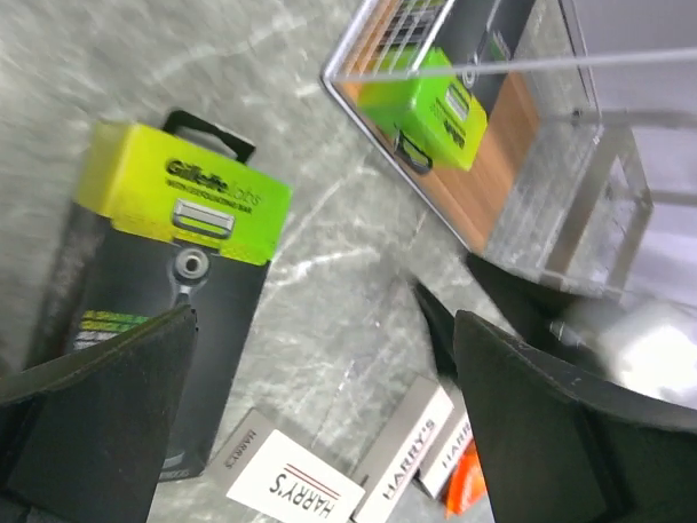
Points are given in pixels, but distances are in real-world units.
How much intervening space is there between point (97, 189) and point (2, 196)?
5.2 cm

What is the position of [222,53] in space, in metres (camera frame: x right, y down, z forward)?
(-0.077, -0.127, 0.271)

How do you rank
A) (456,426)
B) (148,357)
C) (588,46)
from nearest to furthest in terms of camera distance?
1. (148,357)
2. (456,426)
3. (588,46)

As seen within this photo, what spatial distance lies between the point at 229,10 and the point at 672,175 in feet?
2.586

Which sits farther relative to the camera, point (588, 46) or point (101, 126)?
point (588, 46)

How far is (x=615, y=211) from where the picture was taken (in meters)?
0.850

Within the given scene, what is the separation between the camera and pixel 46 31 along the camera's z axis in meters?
0.209

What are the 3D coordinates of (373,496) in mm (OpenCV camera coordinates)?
(26, 239, 453)

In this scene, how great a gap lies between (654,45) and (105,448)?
0.730 m

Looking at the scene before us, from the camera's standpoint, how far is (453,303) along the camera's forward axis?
539 mm

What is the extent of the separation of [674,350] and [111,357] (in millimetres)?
213

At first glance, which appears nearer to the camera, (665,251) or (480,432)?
(480,432)

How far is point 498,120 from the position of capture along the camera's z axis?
0.488 metres

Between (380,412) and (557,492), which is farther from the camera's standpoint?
(380,412)

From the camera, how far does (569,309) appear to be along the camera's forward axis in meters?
0.260

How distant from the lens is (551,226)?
69.4 centimetres

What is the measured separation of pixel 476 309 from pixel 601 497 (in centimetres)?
53.5

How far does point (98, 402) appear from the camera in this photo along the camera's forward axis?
3.54 inches

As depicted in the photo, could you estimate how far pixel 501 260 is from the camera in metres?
0.601

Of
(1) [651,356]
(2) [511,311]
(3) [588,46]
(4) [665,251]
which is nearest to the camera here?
(1) [651,356]

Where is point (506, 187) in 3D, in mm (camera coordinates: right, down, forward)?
(187, -88, 533)

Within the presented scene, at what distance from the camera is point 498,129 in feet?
1.616

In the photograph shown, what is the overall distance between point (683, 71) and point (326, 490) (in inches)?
26.21
